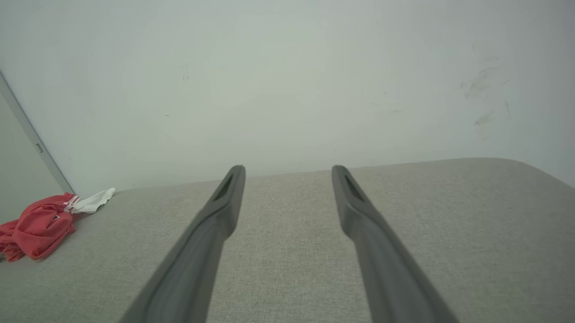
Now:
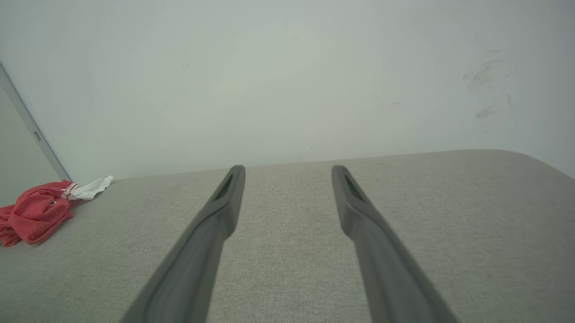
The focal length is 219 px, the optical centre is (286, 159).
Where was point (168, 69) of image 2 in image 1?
[168, 81]
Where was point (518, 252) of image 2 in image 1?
[515, 266]
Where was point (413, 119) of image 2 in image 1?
[411, 127]
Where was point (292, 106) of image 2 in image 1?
[291, 116]
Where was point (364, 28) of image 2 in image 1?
[361, 40]
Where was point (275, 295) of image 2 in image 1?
[276, 312]
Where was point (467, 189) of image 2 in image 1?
[465, 201]
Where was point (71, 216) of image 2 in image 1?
[74, 230]
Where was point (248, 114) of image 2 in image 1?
[248, 124]
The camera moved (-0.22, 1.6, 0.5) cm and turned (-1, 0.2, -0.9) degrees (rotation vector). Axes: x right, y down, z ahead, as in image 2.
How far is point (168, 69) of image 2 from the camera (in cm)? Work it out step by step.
Match in image 1: (168, 81)
Lens distortion: small
With the camera's turn undone = (168, 81) rotated by (1, -0.2, 0.9) degrees = (168, 75)
Parallax in y = 75 - 69 = 6 px, too small to triangulate
Estimated depth ≈ 61.2 cm
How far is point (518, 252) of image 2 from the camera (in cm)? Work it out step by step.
Match in image 1: (515, 266)
Lens distortion: too large to triangulate
Estimated depth ≈ 20.9 cm
